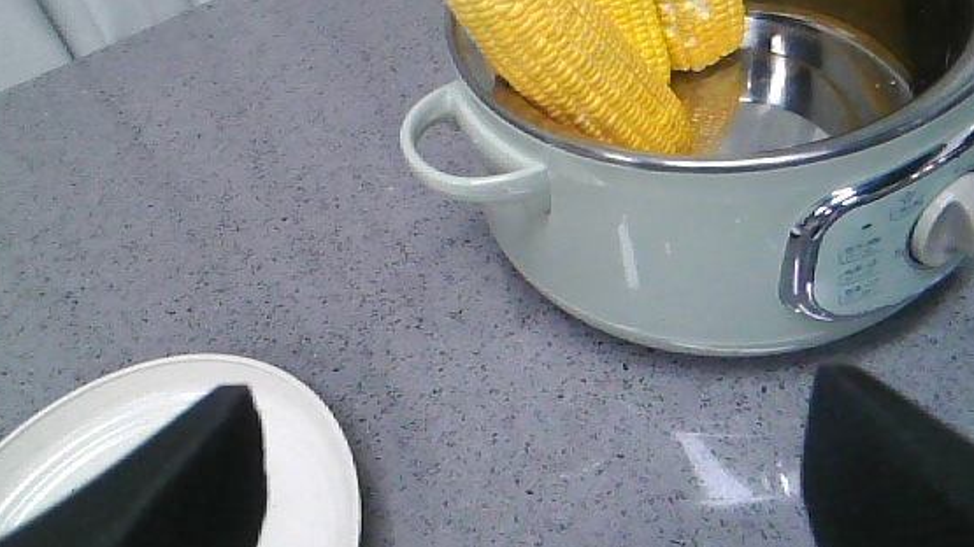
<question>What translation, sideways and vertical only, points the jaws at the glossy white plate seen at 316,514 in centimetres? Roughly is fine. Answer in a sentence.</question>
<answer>Relative to where the gripper currently aims, the glossy white plate seen at 316,514 lies 9 centimetres to the left and 18 centimetres down.</answer>
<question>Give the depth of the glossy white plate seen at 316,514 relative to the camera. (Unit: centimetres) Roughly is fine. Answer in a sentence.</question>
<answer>The glossy white plate seen at 316,514 lies at roughly 36 centimetres from the camera.</answer>
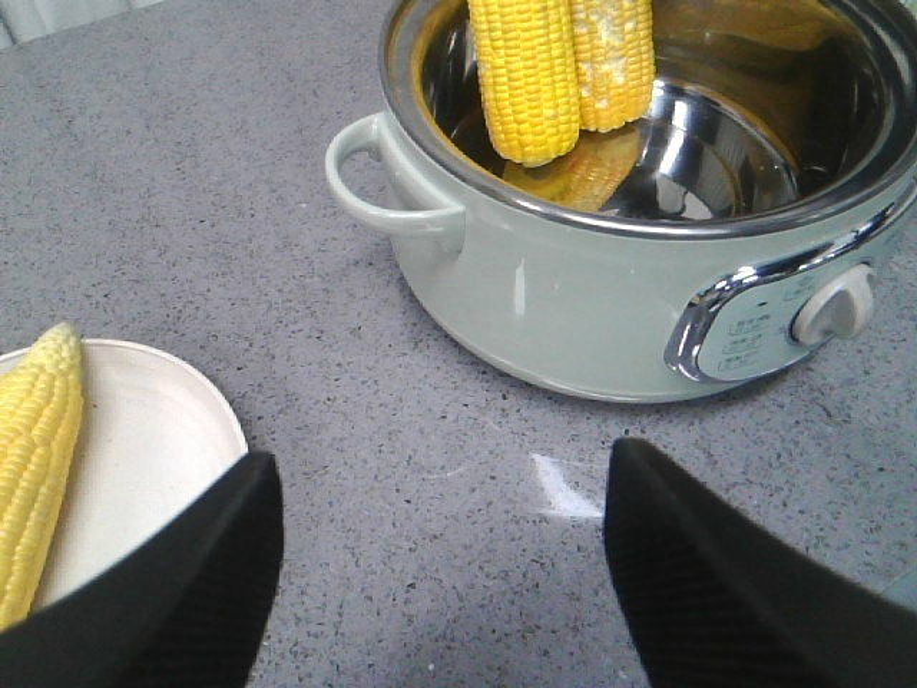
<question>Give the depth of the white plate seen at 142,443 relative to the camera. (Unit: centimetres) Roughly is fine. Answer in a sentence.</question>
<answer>The white plate seen at 142,443 lies at roughly 35 centimetres from the camera.</answer>
